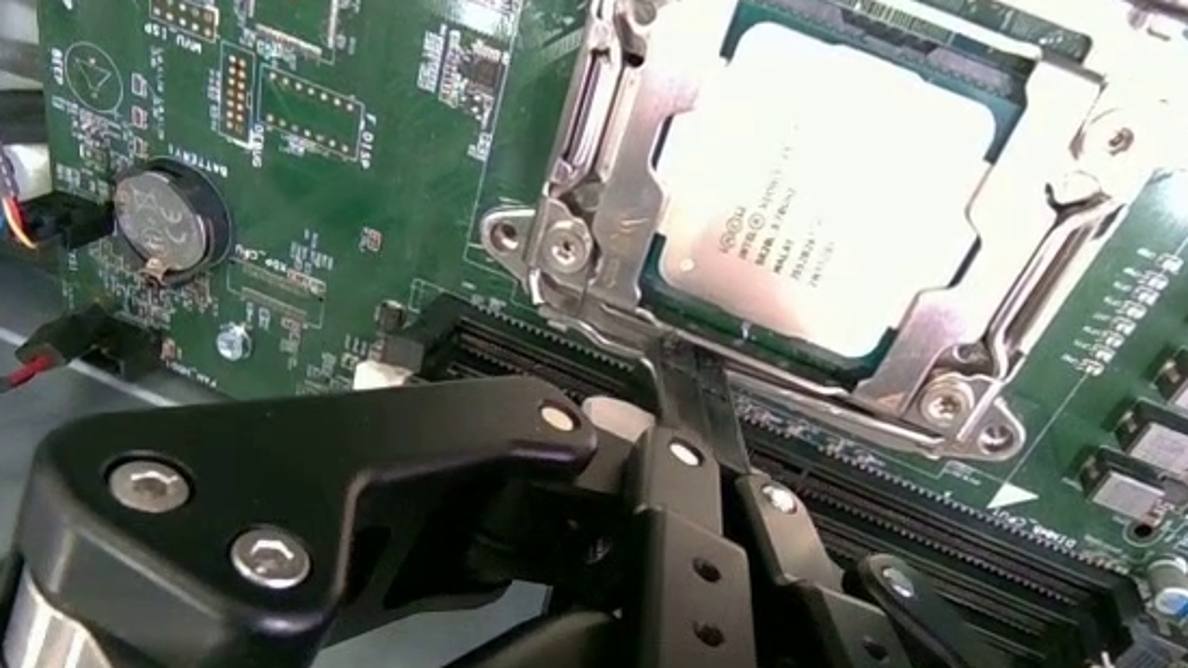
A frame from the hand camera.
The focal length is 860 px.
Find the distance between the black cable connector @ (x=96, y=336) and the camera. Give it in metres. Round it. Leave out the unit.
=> 0.18
